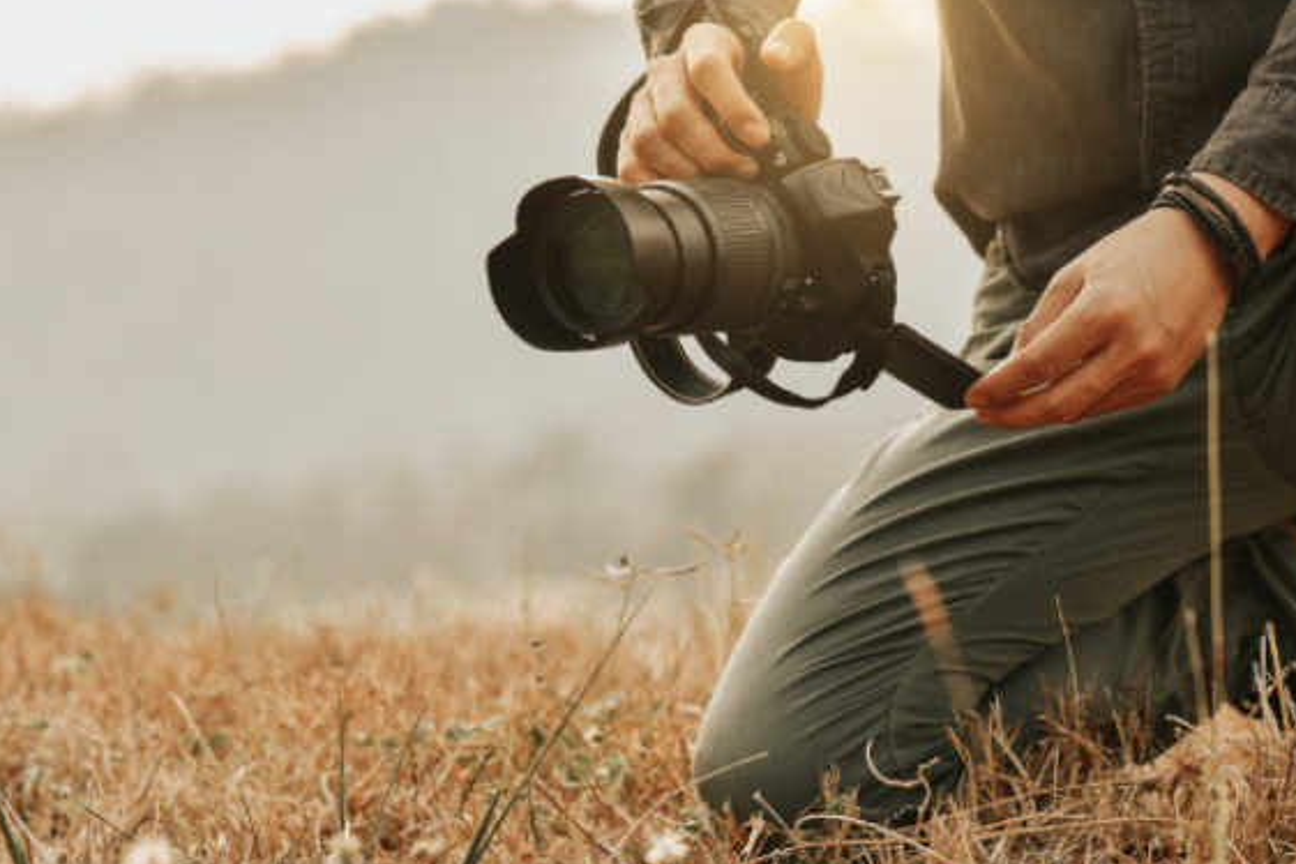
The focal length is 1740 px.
Compute the depth of the beaded bracelet near (1216, 226) in camera coordinates.
[A] 18.7 inches
[B] 9.5 inches
[C] 4.8 inches
[D] 37.1 inches
=> D
What's the distance to the lens focus ring near (741, 254) from the camera position?
[A] 76.7 inches
[B] 346.6 inches
[C] 36.1 inches
[D] 163.1 inches
=> C
between the spot at (810, 277) and the spot at (1276, 763) which is further from camera
[A] the spot at (1276, 763)
[B] the spot at (810, 277)
=> B
farther from camera: the spot at (1038, 664) or the lens barrel near (642, 261)?
[A] the lens barrel near (642, 261)
[B] the spot at (1038, 664)
=> B
